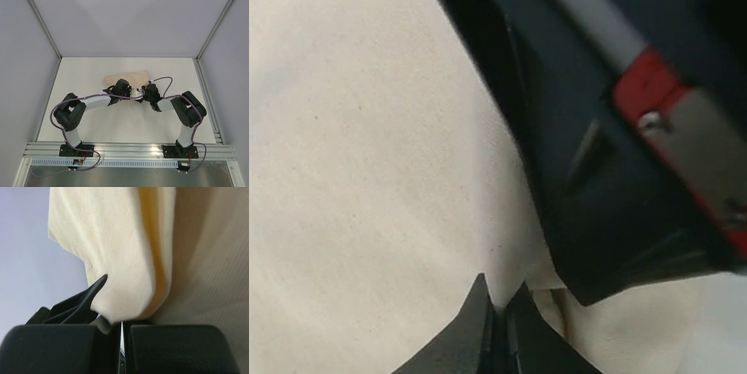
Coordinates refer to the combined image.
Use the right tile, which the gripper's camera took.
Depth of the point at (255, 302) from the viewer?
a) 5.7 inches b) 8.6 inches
b
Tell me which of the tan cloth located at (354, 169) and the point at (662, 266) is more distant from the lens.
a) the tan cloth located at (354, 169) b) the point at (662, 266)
a
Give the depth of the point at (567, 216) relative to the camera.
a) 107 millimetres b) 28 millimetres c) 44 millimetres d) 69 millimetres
a
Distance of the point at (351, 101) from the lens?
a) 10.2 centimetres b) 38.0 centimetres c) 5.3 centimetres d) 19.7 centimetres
d
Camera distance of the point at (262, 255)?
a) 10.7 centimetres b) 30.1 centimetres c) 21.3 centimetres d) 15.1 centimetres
c
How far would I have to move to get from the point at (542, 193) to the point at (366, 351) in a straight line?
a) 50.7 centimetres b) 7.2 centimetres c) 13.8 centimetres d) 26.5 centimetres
c
